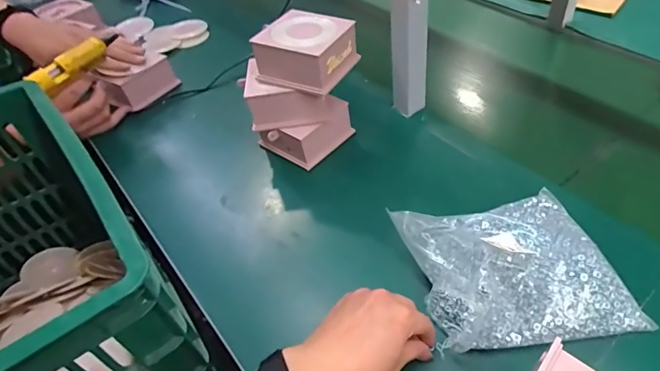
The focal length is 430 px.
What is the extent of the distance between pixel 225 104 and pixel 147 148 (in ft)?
0.48

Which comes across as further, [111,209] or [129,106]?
[129,106]

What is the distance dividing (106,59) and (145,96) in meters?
0.09

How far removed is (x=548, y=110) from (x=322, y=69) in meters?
0.41

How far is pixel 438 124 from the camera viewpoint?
2.196 ft

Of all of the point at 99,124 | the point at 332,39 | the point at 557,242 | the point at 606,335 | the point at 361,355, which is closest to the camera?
the point at 361,355

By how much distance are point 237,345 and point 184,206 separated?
0.24 meters

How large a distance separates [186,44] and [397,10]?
546 millimetres

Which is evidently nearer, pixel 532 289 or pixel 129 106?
pixel 532 289

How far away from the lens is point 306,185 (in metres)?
0.61

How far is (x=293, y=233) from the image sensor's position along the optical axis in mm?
573

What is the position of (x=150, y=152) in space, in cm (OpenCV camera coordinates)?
(-28.9, -5.4, 75.4)

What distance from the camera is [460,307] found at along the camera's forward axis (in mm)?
432

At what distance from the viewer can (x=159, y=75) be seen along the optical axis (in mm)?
808

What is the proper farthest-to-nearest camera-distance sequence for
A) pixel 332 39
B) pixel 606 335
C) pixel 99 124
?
pixel 99 124
pixel 332 39
pixel 606 335

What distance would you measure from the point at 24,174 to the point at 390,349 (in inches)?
24.95

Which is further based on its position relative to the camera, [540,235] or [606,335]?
[540,235]

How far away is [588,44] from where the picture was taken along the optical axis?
78.6 cm

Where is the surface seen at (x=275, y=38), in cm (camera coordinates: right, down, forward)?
(-6.7, -18.8, 57.2)

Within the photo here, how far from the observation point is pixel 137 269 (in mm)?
351

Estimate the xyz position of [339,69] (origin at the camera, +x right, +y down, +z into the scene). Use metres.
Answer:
(0.016, -0.154, 0.579)

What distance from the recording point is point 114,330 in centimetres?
35.8

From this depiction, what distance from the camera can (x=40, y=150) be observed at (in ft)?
2.31
